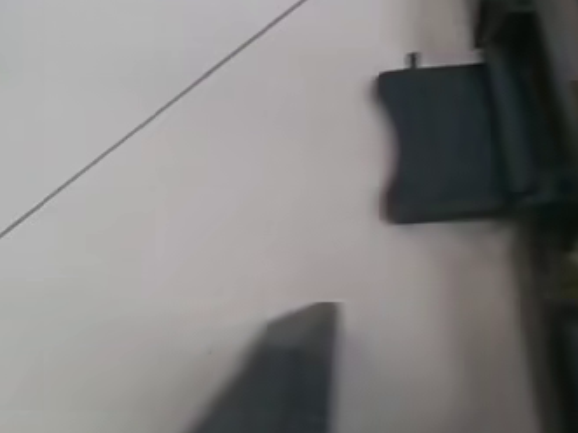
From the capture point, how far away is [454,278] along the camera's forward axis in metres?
0.109

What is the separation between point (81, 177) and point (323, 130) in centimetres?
4.5

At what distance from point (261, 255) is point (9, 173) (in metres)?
0.051

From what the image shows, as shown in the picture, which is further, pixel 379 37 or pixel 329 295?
pixel 379 37

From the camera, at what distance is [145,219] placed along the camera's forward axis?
124 mm

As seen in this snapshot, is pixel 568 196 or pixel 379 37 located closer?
pixel 568 196

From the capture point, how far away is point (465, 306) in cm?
10.6

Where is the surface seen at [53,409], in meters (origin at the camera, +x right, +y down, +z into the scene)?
(-0.035, 0.029, 0.107)

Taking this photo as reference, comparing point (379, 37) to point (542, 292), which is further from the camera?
point (379, 37)

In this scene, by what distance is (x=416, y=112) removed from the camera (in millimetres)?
126

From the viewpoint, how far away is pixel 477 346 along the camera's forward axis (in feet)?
0.334

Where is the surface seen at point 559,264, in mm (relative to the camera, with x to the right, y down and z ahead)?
(46, 8, 112)

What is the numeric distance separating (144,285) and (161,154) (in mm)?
27

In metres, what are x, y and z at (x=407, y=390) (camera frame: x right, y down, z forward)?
(0.018, 0.026, 0.100)

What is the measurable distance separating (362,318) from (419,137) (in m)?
0.036

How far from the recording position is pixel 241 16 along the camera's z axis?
0.492 feet

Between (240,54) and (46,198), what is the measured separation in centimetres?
4.7

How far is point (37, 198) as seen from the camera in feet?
0.427

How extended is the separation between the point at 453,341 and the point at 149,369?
4.7 cm

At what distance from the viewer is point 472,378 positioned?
99mm

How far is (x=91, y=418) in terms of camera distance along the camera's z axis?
0.105m
